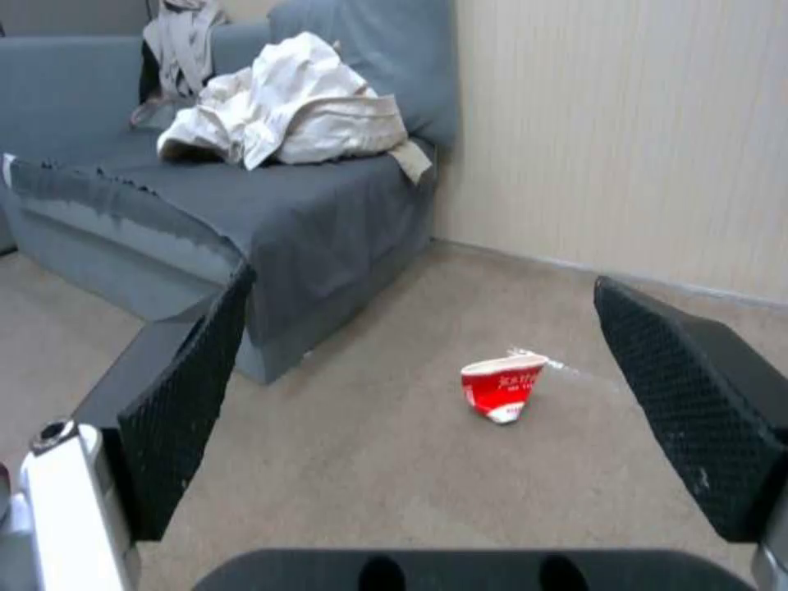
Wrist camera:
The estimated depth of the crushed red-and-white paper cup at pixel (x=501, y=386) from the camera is 28.3 in.
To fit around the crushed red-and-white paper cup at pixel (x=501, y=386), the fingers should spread 4.4 in.
